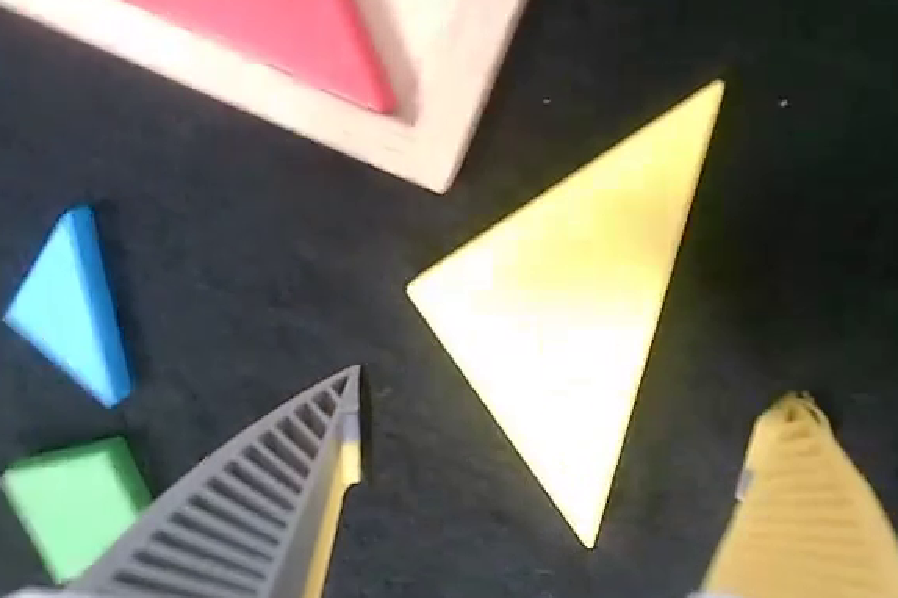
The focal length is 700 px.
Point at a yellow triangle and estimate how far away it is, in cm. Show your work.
Pixel: (581, 304)
Edges: (449, 255), (659, 315)
Size in pixels = sqrt((659 - 449)^2 + (315 - 255)^2) = 218 px
Physical size: about 4.5 cm
Distance from the camera = focal length * physical size / size in pixels = 700 * 4.5 / 218 = 14.4 cm
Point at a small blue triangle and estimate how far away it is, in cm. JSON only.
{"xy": [72, 304], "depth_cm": 18.2}
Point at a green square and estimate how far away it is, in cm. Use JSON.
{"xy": [72, 503], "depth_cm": 20.5}
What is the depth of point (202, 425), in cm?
19.4
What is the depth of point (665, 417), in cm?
15.2
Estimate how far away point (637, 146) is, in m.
0.133
